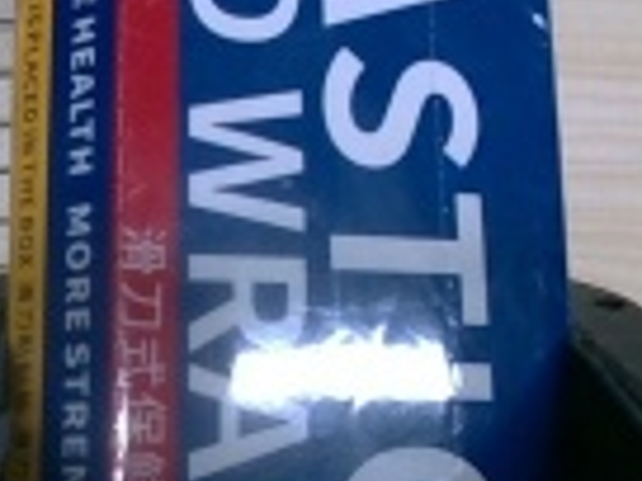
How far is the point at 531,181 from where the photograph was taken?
8.8cm

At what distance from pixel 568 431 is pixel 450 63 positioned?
0.031 meters

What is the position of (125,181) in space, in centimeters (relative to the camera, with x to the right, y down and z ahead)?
(-1.5, -0.4, 7.7)

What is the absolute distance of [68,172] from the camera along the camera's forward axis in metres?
0.078

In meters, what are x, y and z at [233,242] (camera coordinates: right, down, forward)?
(-0.007, 0.000, 0.078)

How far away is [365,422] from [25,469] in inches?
1.02

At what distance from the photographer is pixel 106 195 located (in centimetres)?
7.7

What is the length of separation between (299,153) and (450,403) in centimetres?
2.3

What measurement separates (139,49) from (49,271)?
19 millimetres

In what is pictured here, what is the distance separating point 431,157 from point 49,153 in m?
0.031

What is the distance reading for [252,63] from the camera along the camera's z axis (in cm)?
8.3

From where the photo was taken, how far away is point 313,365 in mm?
78

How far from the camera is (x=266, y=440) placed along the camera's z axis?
7.5 cm

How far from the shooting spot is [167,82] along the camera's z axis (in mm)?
80

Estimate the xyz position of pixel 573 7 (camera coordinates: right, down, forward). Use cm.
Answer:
(6.9, -6.5, 30.4)

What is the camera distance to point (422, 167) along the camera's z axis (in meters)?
0.085

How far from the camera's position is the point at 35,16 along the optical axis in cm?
8.3

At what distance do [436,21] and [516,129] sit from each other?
0.44 inches
